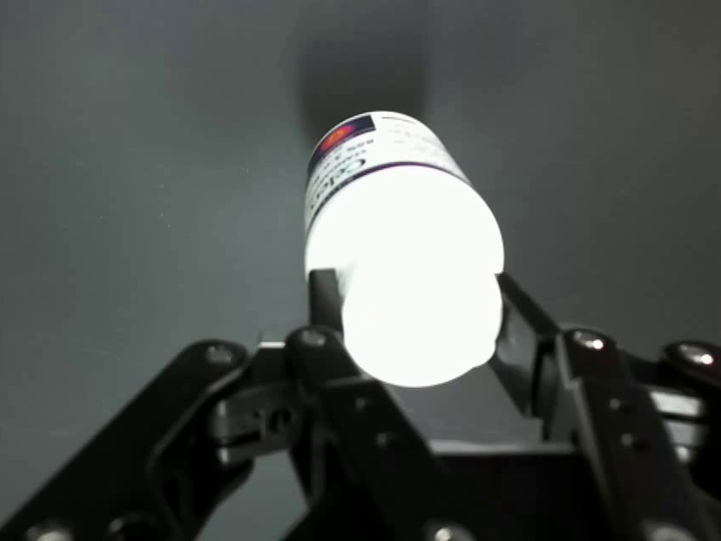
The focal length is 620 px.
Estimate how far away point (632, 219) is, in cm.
30.6
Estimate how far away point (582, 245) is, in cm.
31.1
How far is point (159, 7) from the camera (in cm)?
26.1
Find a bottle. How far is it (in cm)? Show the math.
Location: (402, 226)
Endpoints: (338, 281), (486, 205)
Span in the image = sqrt((486 - 338)^2 + (281 - 205)^2) = 166 px
True span: about 4.5 cm
Depth = focal length * true span / span in the image = 620 * 4.5 / 166 = 16.8 cm
